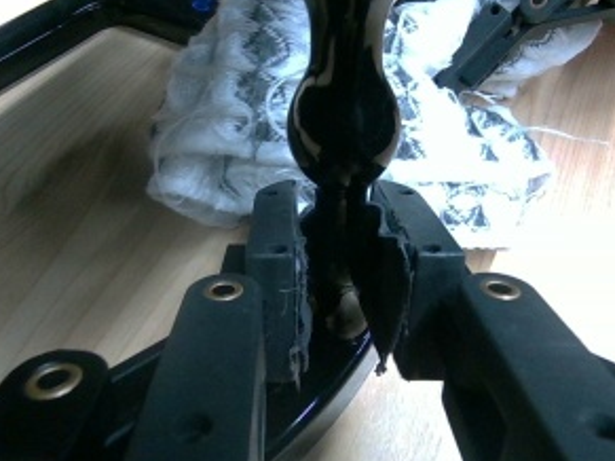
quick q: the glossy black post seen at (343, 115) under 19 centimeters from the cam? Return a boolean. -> true
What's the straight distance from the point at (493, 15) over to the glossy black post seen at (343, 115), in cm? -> 10.3 centimeters
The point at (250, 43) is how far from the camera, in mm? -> 136 millimeters
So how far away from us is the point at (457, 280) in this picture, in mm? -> 80 millimeters
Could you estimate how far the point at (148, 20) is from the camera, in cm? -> 23.0 centimeters
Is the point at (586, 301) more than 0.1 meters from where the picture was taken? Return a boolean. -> true
